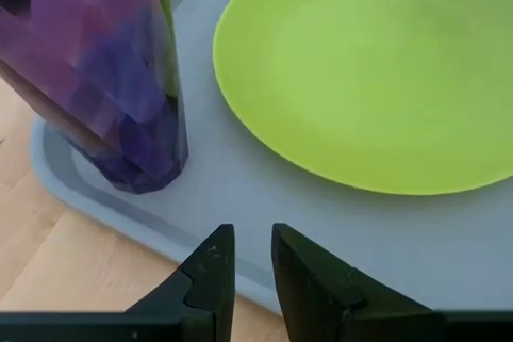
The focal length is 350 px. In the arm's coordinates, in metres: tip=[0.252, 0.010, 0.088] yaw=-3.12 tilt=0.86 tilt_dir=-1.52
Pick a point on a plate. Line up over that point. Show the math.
Plate: at (391, 84)
Going straight down, the gripper lands at: (247, 298)
Error right in the picture ~ 0.111 m
Error up in the picture ~ 0.149 m
Picture right, in the arm's axes = (cos(yaw), sin(yaw)) = (cos(-3.12), sin(-3.12)) = (-1.000, -0.022)
Picture up, in the arm's axes = (-sin(yaw), cos(yaw)) = (0.022, -1.000)
Move = error right * picture right + error up * picture up = 0.111 * (-1.000, -0.022) + 0.149 * (0.022, -1.000) = (-0.108, -0.151) m
New position = tip + move = (0.252, 0.010) + (-0.108, -0.151) = (0.144, -0.141) m
Length of the move = sqrt((-0.108)**2 + (-0.151)**2) = 0.186 m
Lined up already (within 0.02 m)? 0.186 >= 0.02, so no
